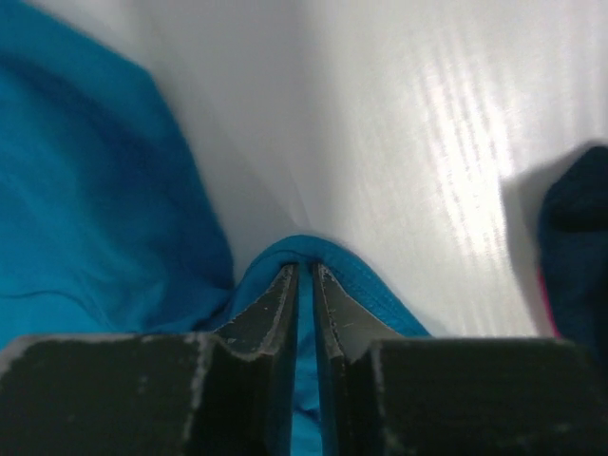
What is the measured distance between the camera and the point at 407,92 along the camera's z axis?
124mm

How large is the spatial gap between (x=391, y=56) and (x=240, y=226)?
8.5 cm

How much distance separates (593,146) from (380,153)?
0.069 m

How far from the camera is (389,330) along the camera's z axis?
0.080m

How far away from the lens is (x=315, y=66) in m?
0.125

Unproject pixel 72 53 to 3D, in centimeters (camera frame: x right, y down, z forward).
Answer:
(-8.5, -6.4, 13.3)

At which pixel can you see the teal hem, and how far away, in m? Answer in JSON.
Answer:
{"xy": [362, 275], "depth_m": 0.154}

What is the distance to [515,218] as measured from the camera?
13.4cm

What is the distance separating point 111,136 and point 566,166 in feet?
0.549

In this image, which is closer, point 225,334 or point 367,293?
point 225,334

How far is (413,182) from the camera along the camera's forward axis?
13.7cm

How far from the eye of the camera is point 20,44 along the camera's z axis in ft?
0.434

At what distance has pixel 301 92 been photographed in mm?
129

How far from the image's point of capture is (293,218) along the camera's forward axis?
0.150m

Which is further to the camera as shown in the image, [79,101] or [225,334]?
[79,101]

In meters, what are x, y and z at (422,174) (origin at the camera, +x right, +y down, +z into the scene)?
(0.042, -0.020, 0.135)

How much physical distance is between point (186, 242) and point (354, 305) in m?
0.092
